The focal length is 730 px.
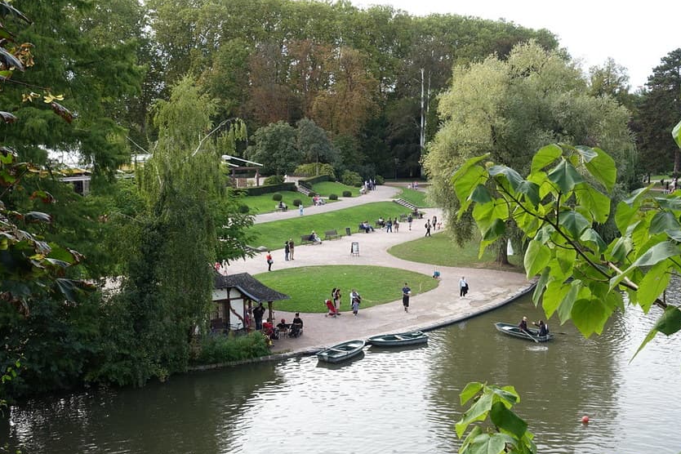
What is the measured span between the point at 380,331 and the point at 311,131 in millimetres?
49134

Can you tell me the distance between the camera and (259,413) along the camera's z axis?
22112mm

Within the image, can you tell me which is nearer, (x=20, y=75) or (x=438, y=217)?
(x=20, y=75)

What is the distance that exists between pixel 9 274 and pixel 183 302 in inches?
852

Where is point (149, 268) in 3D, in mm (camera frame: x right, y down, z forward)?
(-6334, 1370, 24229)

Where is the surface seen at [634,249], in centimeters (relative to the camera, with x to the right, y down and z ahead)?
(118, 9, 293)

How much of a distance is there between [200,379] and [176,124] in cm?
887

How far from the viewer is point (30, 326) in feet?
72.2

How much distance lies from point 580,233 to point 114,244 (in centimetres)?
2267

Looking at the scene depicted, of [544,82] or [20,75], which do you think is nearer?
[20,75]

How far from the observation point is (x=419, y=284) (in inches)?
1562

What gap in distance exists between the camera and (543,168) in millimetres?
2827

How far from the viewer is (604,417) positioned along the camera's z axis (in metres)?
21.3

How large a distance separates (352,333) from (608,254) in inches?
1078

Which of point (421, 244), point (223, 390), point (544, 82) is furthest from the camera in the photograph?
point (421, 244)

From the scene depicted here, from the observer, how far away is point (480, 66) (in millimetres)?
43045

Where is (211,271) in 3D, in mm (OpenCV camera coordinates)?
(-4437, 1536, 25161)

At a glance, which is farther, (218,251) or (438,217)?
(438,217)

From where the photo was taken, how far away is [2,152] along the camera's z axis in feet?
13.8

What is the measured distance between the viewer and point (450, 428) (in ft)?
68.2

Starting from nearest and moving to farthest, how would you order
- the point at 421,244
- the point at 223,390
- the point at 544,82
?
the point at 223,390 < the point at 544,82 < the point at 421,244

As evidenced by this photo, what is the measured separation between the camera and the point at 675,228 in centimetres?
242

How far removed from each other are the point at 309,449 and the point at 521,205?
17.3m
